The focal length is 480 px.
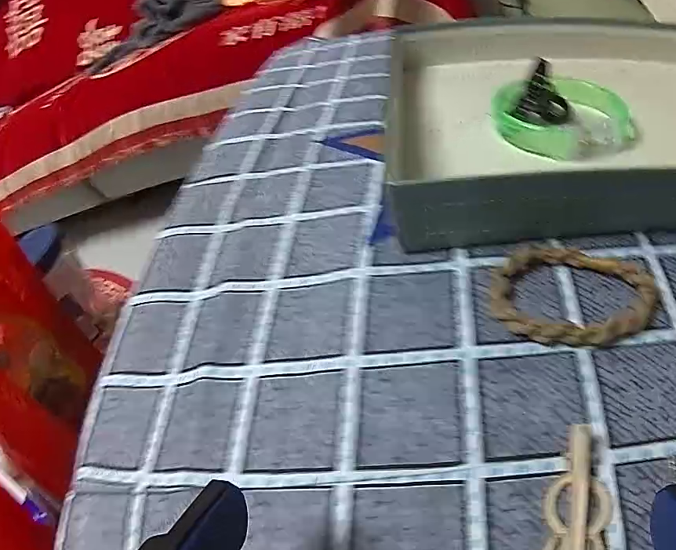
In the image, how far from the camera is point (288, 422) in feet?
0.430

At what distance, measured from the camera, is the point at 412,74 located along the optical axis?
28.3 centimetres

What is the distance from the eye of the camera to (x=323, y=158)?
0.754ft

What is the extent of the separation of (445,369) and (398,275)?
0.042 meters

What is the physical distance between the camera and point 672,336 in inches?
4.56

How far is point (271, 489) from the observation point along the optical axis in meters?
0.117

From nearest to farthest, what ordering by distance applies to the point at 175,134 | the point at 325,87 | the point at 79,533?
1. the point at 79,533
2. the point at 325,87
3. the point at 175,134

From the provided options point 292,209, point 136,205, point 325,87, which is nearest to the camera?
point 292,209

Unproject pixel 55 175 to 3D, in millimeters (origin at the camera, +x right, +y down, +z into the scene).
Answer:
(-770, -287, 1126)

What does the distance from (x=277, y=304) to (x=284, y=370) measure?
0.094ft

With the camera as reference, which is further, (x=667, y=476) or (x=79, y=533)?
(x=79, y=533)

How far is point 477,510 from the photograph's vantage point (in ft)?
0.326

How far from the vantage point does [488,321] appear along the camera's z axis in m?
0.138

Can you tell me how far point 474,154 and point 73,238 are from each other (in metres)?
1.517

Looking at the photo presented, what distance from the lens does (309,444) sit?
124mm

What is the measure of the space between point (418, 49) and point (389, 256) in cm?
20.4

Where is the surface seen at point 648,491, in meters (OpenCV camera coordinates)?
(0.072, 0.050, 0.088)

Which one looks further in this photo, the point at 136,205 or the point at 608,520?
the point at 136,205

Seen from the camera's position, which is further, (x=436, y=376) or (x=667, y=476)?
(x=436, y=376)

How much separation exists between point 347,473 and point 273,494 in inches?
0.82

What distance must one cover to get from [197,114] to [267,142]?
83.2 centimetres

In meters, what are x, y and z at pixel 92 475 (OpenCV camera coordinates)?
(-0.084, 0.060, 0.135)

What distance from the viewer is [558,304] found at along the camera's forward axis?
0.135 metres
